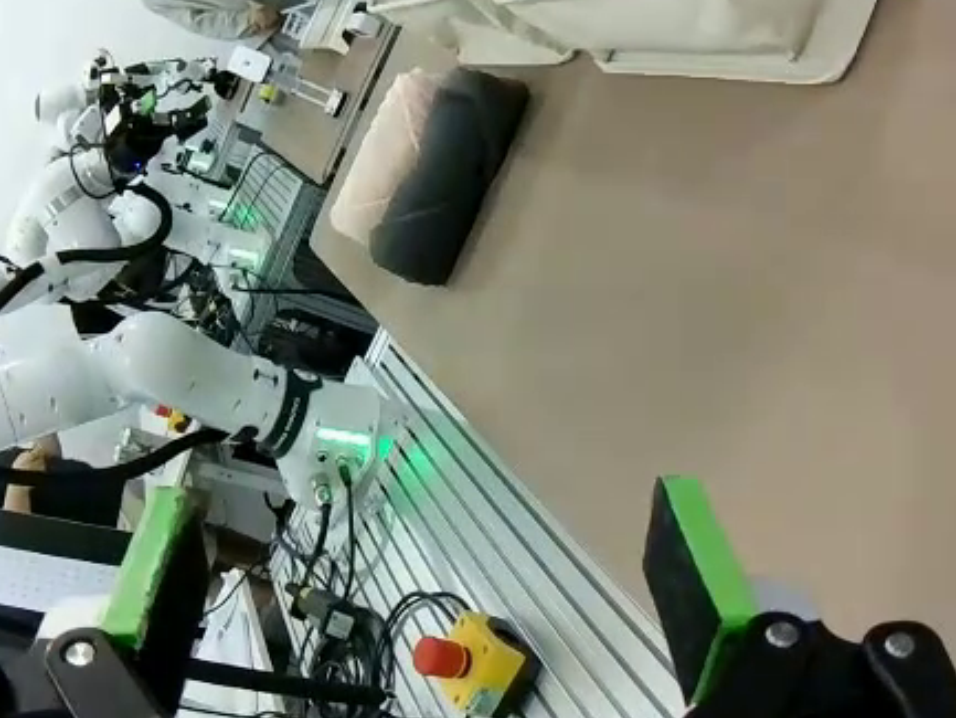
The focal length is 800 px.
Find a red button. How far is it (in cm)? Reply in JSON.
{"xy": [455, 657], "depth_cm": 66.5}
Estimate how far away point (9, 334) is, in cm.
94.8
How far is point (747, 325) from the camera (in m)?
0.433
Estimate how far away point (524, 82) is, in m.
0.772
